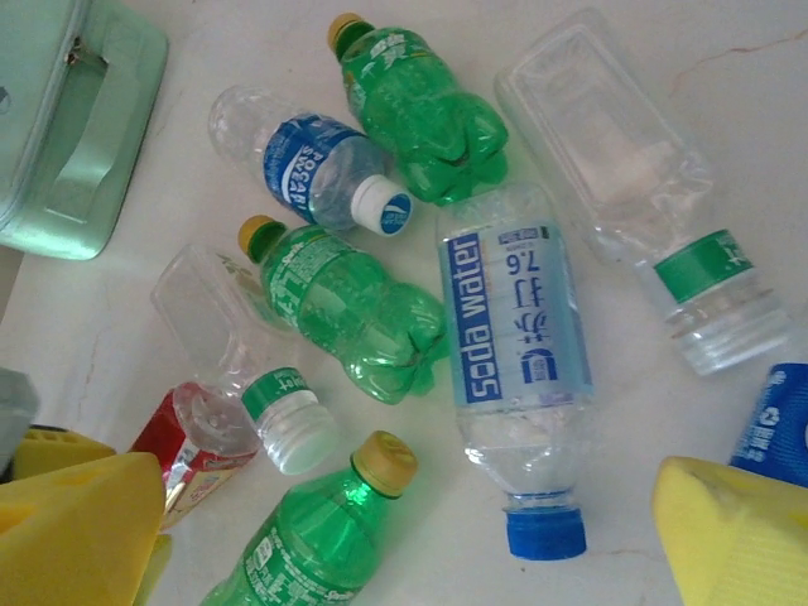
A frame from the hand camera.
1. Am I closer to the green bottle seen at (316,552) or to the blue label seen at (301,144)?
green bottle
2. Which side would I find the white cap seen at (380,205) on relative to my fingers, left or right?
left
3. Distance and direction, both horizontal and vertical, from the gripper's aim to the blue cap seen at (543,533), in m? Number only. Count right and up as positive.
(+0.055, -0.099)
4. Teleop check — nudging the hand 0.34 meters forward, would it still be short of the white cap seen at (380,205)? Write 1 for yes and 0 for no.
0
5. Quick check: fingertips to the blue cap seen at (543,533), along the approach axis, how far, in m? Number only.
0.067
